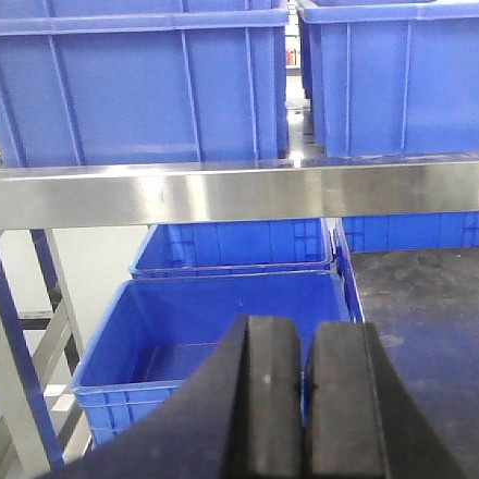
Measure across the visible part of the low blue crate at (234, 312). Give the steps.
True size ≈ 50.1 cm
Endpoints: (72, 380), (331, 272)
Apparent size = √((331 − 72)² + (380 − 272)²) = 281 px
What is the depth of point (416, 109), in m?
0.616
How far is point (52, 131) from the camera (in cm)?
59.9
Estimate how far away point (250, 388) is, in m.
0.097
